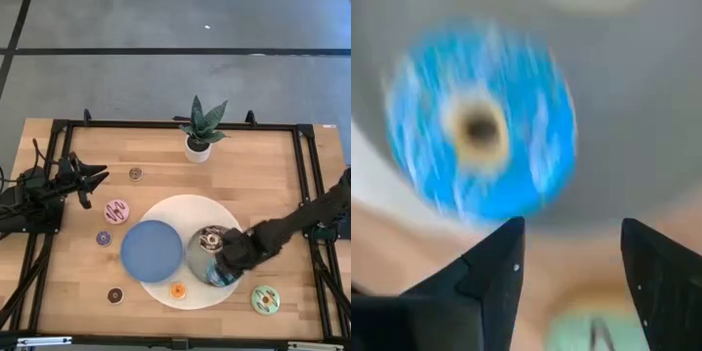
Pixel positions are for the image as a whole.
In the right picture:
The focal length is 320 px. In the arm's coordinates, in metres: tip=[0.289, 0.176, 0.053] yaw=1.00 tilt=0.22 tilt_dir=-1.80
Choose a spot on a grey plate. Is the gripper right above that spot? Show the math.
Grey plate: at (693, 88)
Going straight down, the gripper lands at: (592, 167)
Gap right in the picture ≈ 0.041 m
Gap up in the picture ≈ 0.040 m
Picture right, in the arm's axes = (cos(yaw), sin(yaw)) = (cos(1.00), sin(1.00)) = (0.540, 0.841)
Picture up, in the arm's axes = (-sin(yaw), cos(yaw)) = (-0.841, 0.540)
Move = gap right · picture right + gap up · picture up = 0.041 · (0.540, 0.841) + 0.040 · (-0.841, 0.540) = (-0.011, 0.056) m
Target = tip + move = (0.289, 0.176) + (-0.011, 0.056) = (0.278, 0.232) m
Length of the move = √((-0.011)² + 0.056²) = 0.057 m
Lined up (within 0.02 m)? 0.057 ≥ 0.02, so no
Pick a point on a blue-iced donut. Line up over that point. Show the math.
Blue-iced donut: at (479, 132)
Going straight down, the gripper lands at: (592, 167)
Gap right in the picture ≈ -0.045 m
Gap up in the picture ≈ 0.025 m
Picture right, in the arm's axes = (cos(yaw), sin(yaw)) = (cos(1.00), sin(1.00)) = (0.540, 0.841)
Picture up, in the arm's axes = (-sin(yaw), cos(yaw)) = (-0.841, 0.540)
Move = gap right · picture right + gap up · picture up = -0.045 · (0.540, 0.841) + 0.025 · (-0.841, 0.540) = (-0.045, -0.024) m
Target = tip + move = (0.289, 0.176) + (-0.045, -0.024) = (0.244, 0.152) m
Length of the move = √((-0.045)² + (-0.024)²) = 0.051 m
Already lined up (within 0.02 m)? 0.051 ≥ 0.02, so no
